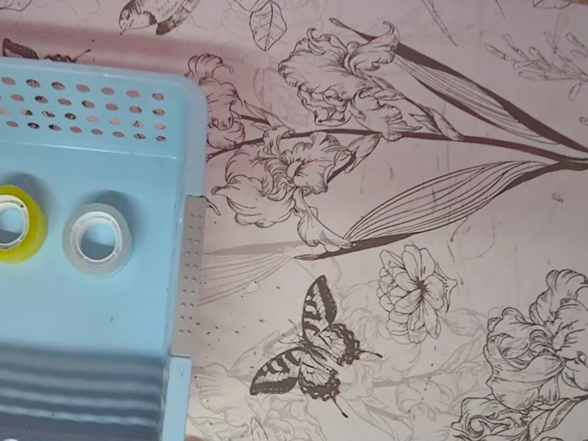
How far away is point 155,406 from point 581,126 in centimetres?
37.4

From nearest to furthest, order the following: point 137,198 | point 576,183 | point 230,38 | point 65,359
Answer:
point 65,359 < point 137,198 < point 230,38 < point 576,183

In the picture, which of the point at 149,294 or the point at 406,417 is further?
the point at 406,417

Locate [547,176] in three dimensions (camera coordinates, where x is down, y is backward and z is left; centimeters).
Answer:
(-2.7, -39.0, -17.9)

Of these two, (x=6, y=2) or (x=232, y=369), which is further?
(x=6, y=2)

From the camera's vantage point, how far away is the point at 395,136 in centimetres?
36.9

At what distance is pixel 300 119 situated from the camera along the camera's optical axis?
0.355 metres

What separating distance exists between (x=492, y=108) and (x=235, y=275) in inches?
9.18

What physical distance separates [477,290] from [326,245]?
0.111 m

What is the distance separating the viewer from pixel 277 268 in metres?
0.320

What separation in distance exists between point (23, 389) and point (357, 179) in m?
0.275

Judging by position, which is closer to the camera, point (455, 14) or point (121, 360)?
point (121, 360)

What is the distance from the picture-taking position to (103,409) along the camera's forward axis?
26.2 cm

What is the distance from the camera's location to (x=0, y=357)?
252mm

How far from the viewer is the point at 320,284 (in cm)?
32.5

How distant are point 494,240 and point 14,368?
13.82 inches

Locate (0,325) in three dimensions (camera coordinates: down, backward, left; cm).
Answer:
(6.6, -25.7, 19.9)

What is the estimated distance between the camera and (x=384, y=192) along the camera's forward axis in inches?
13.98

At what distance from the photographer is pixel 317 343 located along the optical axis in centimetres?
31.3

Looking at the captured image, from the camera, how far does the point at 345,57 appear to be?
377mm

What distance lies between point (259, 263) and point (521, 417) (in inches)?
7.89

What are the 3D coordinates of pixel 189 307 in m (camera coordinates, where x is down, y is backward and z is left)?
(0.041, -0.216, 0.054)

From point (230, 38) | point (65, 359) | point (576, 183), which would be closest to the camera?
point (65, 359)
